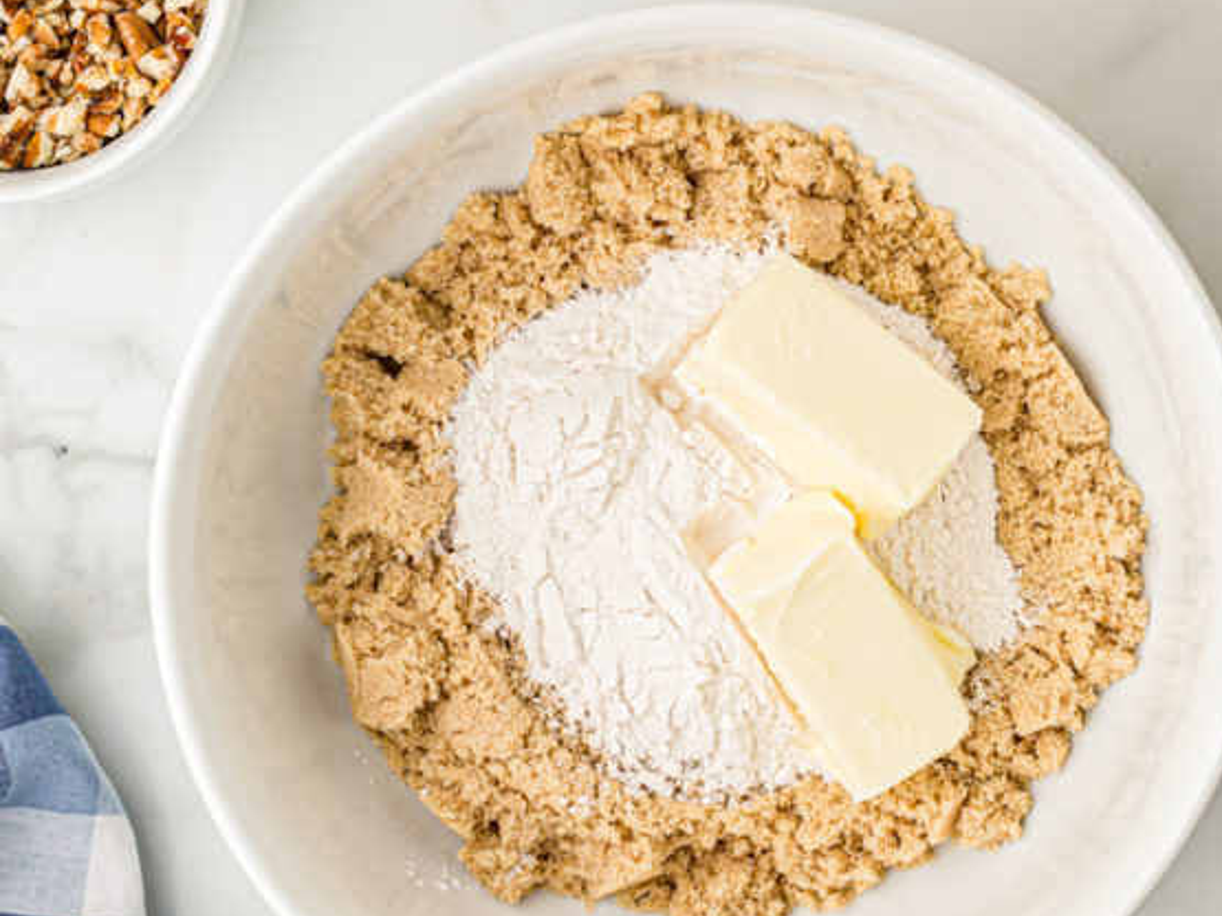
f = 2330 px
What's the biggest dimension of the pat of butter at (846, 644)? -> 2.3 in
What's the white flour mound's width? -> 4.4 in
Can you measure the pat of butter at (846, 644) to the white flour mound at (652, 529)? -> 1.9 in
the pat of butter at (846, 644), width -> 1.2 in
